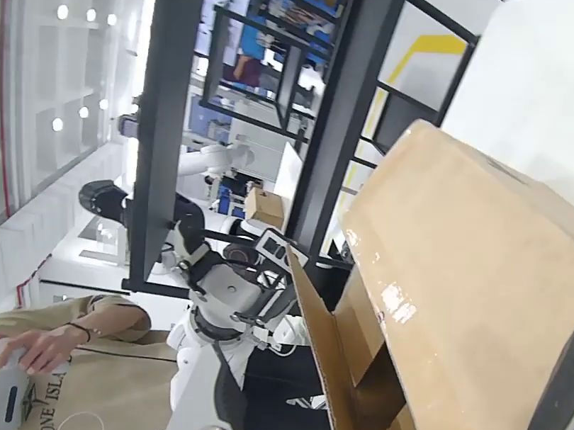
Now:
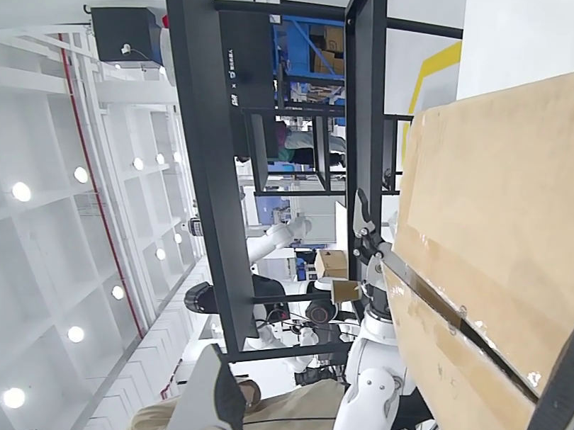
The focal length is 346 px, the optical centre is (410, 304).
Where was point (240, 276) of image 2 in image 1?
[164, 196]
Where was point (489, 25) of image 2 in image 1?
[502, 62]
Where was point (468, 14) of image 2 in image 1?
[488, 36]
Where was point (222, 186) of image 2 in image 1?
[173, 93]
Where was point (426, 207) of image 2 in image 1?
[408, 228]
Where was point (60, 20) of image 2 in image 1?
out of view
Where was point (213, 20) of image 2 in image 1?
out of view
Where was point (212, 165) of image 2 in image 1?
[169, 67]
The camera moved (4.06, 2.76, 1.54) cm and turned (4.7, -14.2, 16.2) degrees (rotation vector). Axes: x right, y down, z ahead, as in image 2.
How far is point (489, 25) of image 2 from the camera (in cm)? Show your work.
In image 1: (502, 62)
Lens distortion: too large to triangulate
Depth by eye ≈ 43.9 cm
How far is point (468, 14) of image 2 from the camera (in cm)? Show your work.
In image 1: (488, 36)
Lens distortion: too large to triangulate
Depth by eye ≈ 48.6 cm
